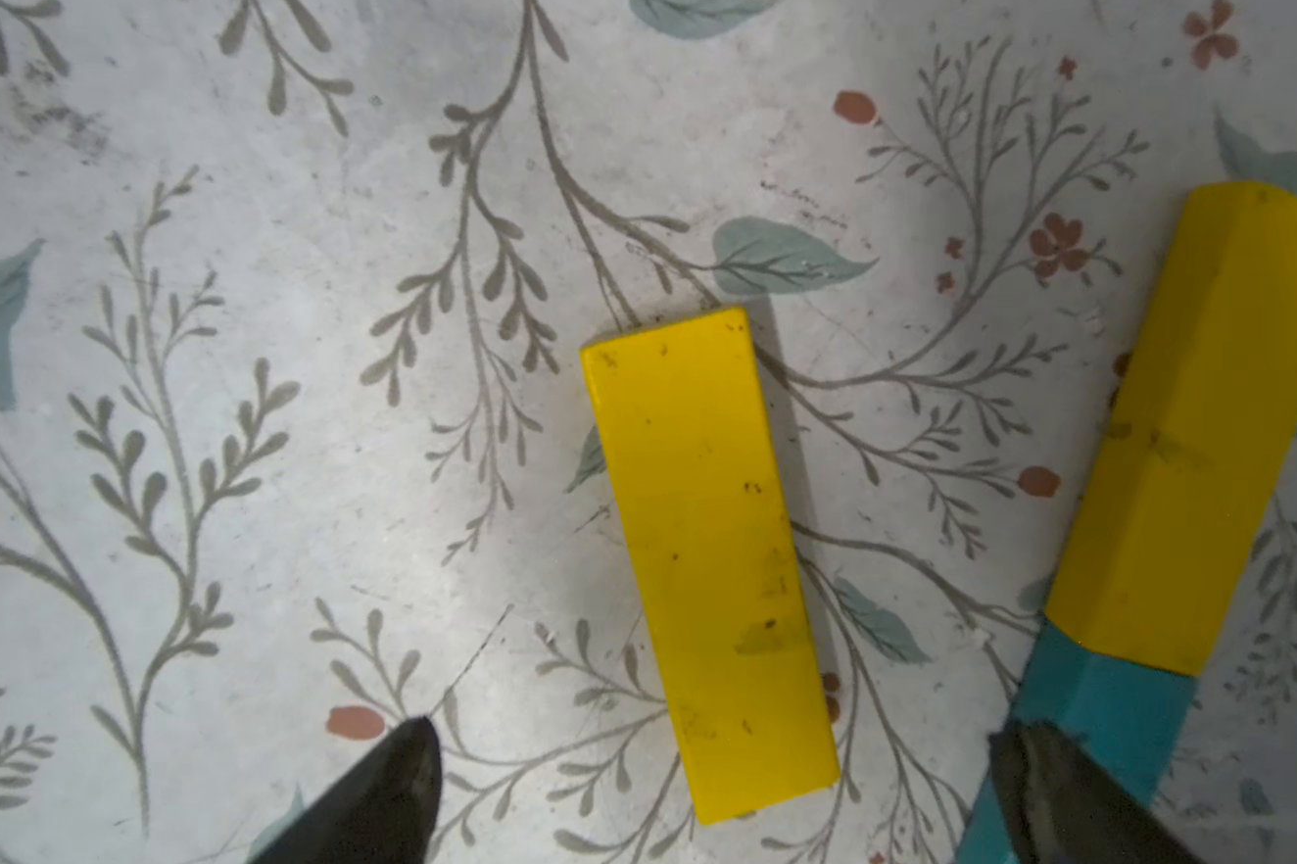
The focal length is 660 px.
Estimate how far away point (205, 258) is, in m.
0.114
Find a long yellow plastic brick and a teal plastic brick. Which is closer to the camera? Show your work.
Long yellow plastic brick: pixel (674, 383), depth ≈ 11.4 cm
Teal plastic brick: pixel (1118, 705), depth ≈ 13.6 cm
Comparison: 11.4 < 13.6
Closer: long yellow plastic brick
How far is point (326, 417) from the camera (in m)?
0.120
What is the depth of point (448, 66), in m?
0.115
